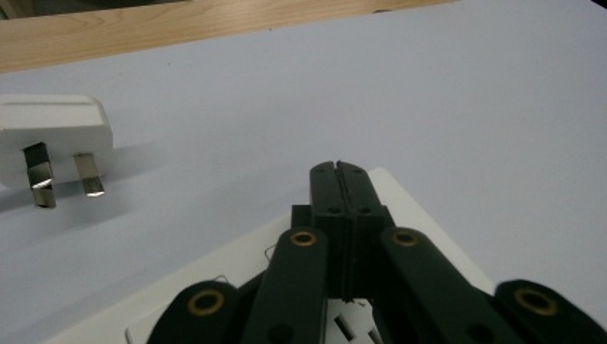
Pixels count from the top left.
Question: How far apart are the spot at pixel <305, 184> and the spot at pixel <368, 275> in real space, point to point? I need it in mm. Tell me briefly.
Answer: Approximately 79 mm.

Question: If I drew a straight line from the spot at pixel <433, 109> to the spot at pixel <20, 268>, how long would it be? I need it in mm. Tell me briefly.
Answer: That's roughly 220 mm.

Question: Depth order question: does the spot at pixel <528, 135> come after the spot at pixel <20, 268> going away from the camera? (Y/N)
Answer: Y

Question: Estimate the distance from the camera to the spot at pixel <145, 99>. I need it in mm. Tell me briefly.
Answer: Estimated at 172 mm.

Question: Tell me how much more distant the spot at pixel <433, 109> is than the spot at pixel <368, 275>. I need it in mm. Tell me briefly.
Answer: The gap is 123 mm.

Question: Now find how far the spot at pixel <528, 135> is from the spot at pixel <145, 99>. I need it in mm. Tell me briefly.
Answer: 236 mm or so.

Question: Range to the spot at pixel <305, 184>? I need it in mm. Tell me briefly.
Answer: The depth is 152 mm.

